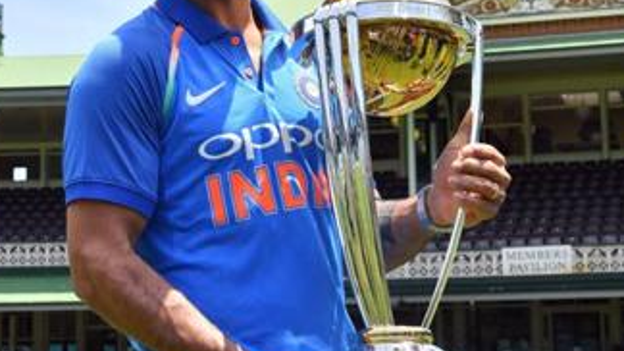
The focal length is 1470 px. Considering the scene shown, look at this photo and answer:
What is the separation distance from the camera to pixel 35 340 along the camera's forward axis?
34.6 meters

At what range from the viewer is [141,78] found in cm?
304

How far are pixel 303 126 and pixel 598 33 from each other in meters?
26.3

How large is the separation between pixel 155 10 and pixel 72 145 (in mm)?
404

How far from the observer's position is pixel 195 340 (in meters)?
2.84

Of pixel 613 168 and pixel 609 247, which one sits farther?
pixel 613 168

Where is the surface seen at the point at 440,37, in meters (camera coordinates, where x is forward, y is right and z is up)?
(3.52, 0.31, 0.33)

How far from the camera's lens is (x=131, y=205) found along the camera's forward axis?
2.97m

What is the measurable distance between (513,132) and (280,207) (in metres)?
30.8

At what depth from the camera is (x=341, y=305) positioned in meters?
3.24

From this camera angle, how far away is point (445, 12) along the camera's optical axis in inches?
134

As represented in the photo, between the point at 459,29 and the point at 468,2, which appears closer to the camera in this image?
the point at 459,29

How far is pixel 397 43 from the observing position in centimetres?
346

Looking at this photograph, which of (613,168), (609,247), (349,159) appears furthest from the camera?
(613,168)

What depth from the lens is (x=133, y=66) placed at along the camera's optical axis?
3.03 meters

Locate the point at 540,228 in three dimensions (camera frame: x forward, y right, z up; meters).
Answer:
(28.69, 4.40, -1.02)

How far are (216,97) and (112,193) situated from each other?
33 cm

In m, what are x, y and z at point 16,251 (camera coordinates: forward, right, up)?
(30.68, -6.21, -1.60)

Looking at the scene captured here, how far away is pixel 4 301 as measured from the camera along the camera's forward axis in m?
29.2

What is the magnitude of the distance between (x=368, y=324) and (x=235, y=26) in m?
0.75

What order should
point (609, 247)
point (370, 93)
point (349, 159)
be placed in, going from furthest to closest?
point (609, 247)
point (370, 93)
point (349, 159)

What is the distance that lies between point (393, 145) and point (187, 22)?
99.5 ft

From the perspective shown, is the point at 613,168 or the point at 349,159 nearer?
the point at 349,159
